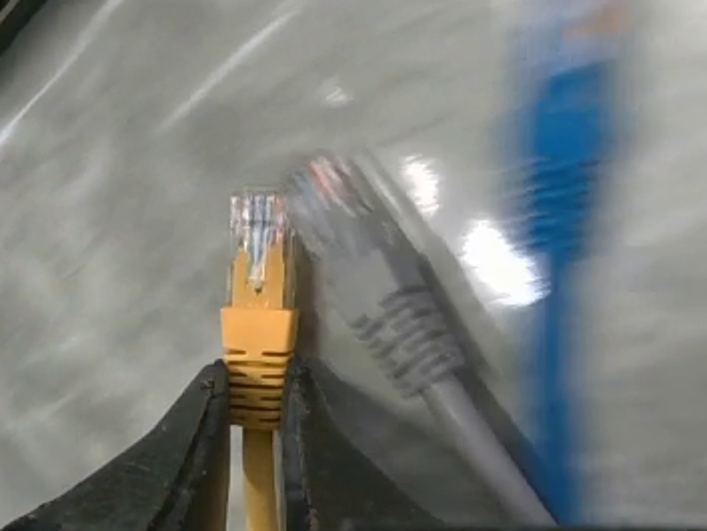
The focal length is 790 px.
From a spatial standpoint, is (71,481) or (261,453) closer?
(261,453)

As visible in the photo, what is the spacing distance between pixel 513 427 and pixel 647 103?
2.13 inches

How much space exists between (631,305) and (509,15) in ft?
0.158

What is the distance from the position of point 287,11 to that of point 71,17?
5.9 cm

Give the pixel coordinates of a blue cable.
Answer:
(561, 213)

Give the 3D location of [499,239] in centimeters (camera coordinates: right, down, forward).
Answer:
(2.3, -0.4, 13.0)

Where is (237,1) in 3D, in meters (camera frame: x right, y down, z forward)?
(-0.022, -0.050, 0.150)

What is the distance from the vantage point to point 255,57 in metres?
0.150

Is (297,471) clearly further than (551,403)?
No

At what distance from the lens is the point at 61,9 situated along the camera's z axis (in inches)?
6.85

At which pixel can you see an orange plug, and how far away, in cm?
(257,293), 14.0 cm

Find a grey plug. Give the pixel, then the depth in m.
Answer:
(375, 293), 0.134 m

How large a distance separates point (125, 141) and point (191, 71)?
0.077 ft

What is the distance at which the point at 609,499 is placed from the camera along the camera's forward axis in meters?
0.125

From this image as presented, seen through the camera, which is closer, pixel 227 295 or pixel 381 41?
pixel 381 41

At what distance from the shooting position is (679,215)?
11.6 cm

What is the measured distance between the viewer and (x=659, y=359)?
0.119 meters

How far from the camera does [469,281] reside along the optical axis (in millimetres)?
133

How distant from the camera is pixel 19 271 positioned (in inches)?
7.50

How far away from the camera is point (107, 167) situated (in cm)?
17.2
